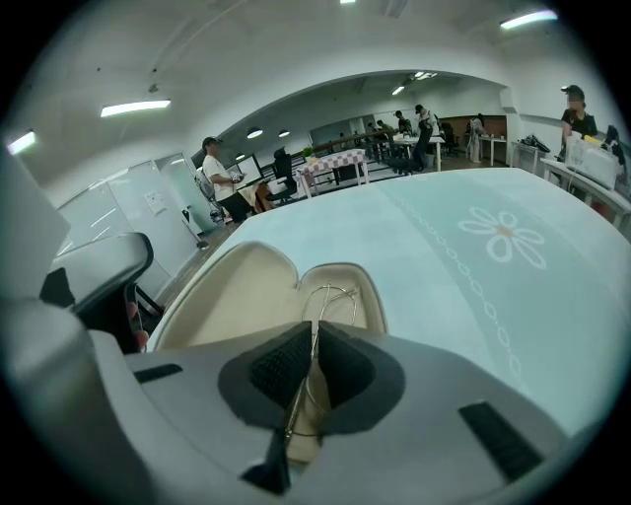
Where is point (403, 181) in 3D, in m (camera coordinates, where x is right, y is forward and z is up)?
(0.262, 0.378, 0.204)

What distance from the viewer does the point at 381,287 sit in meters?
0.152

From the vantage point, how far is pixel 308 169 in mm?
1878

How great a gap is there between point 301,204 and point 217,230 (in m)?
4.336

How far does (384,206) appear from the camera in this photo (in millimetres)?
295

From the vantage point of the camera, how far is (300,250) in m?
0.262

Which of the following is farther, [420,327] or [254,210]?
[254,210]

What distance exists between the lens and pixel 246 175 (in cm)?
221.8

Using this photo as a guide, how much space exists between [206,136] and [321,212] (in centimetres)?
417.0

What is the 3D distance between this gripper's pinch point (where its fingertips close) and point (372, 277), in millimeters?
98

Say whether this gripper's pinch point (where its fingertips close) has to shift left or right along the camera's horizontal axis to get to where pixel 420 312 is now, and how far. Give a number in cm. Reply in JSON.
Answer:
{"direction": "right", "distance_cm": 10.5}

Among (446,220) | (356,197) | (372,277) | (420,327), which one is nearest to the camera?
(420,327)

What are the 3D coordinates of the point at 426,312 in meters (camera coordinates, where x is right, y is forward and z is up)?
(0.102, 0.112, -0.057)

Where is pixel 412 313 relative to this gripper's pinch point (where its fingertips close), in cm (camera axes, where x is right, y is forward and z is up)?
(9.7, 1.1, -0.5)

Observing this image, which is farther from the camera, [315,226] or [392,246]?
[315,226]

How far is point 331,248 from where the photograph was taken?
9.34 inches

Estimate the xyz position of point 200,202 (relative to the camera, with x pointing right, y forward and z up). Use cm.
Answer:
(-302.6, 326.4, 127.6)

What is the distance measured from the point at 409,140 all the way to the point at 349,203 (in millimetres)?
3062

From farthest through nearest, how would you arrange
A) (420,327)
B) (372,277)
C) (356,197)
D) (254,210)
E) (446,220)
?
(254,210) → (356,197) → (446,220) → (372,277) → (420,327)

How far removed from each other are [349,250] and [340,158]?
1969mm

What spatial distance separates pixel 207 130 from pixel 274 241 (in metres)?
4.149

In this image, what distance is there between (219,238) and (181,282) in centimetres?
143.2

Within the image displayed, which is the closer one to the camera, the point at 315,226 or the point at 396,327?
the point at 396,327

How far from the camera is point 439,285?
0.127 metres

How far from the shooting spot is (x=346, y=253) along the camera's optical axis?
21.4 cm

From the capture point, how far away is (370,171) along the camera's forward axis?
2.969m
